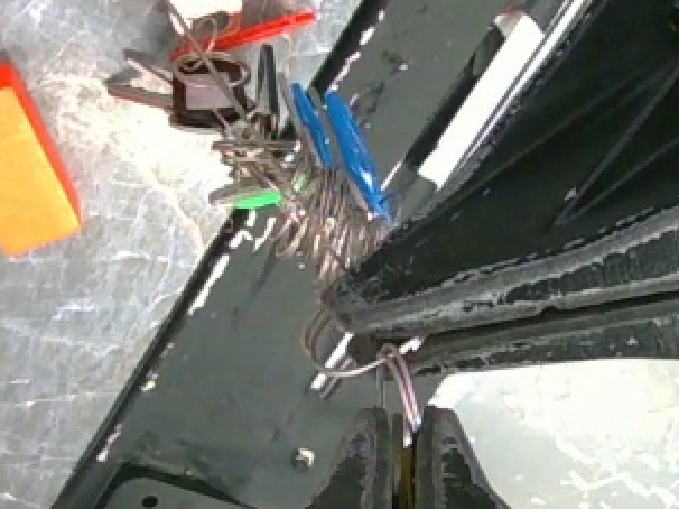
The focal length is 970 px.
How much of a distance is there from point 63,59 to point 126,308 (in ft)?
0.302

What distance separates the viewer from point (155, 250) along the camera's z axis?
1.146ft

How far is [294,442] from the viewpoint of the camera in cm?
40.1

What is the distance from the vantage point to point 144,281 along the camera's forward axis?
35.4 centimetres

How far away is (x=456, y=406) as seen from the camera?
0.419 meters

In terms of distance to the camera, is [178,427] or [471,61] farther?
[178,427]

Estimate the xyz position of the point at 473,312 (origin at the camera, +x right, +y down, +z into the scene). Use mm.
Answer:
(19, 8, 134)

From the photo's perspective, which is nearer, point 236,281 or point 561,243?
point 561,243

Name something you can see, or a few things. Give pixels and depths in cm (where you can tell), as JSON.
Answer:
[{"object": "orange block", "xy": [3, 160], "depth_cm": 29.5}, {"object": "keys", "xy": [272, 149]}, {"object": "keyring", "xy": [359, 357]}, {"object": "black base rail", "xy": [193, 429], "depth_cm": 38.7}]

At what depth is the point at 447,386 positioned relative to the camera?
413 millimetres

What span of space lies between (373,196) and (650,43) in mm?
58

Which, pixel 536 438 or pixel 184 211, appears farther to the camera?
pixel 536 438

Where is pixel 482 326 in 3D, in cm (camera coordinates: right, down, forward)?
(2.1, 1.0, 13.7)

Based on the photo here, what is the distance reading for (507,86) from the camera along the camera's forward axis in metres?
0.359

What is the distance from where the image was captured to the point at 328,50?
335 mm

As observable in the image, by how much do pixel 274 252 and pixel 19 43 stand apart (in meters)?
0.112

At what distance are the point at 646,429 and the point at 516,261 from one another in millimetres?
365

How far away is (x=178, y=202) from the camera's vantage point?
344mm
